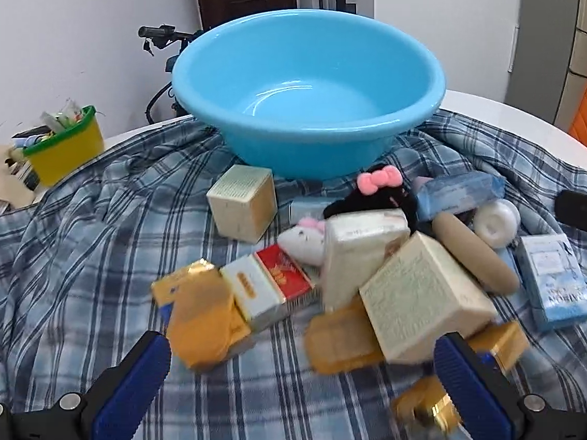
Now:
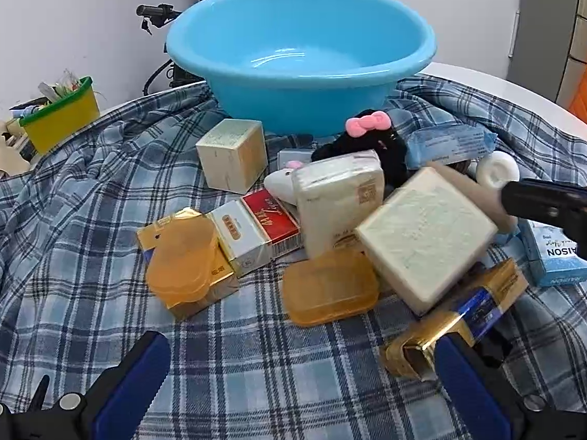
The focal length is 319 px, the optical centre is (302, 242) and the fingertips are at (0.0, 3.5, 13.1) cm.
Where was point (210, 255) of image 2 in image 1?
[228, 315]
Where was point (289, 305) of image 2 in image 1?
[308, 357]
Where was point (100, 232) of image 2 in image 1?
[113, 280]
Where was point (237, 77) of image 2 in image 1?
[247, 128]
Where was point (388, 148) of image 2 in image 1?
[400, 205]
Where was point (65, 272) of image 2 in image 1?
[81, 322]
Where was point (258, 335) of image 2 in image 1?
[276, 389]
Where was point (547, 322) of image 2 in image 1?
[546, 370]
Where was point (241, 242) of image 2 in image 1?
[257, 301]
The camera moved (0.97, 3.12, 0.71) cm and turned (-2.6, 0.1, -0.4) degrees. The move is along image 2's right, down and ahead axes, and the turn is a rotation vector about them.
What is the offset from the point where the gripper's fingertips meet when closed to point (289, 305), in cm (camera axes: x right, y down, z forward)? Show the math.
Same point in image 1: (308, 357)
Lens distortion: too large to triangulate
Depth ≈ 19.7 cm
Right of the camera = (x - centre x) · depth / focal length = (289 - 302) · 19.7 / 319 = -0.8 cm
Down from the camera = (y - centre y) · depth / focal length = (305 - 242) · 19.7 / 319 = 3.9 cm
Offset = (right, down, depth) - fingertips = (-0.8, 3.9, 19.7) - (0.0, 3.5, 13.1) = (-0.8, 0.4, 6.6) cm
Between the fingers? no
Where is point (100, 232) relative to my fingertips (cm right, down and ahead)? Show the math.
Same point in image 1: (113, 280)
Lens distortion: too large to triangulate
Depth ≈ 24.7 cm
Right of the camera ≈ -18.3 cm
Down from the camera ≈ -0.9 cm
Offset = (right, down, depth) - fingertips = (-18.3, -0.9, 24.7) - (0.0, 3.5, 13.1) = (-18.3, -4.4, 11.6) cm
Between the fingers? no
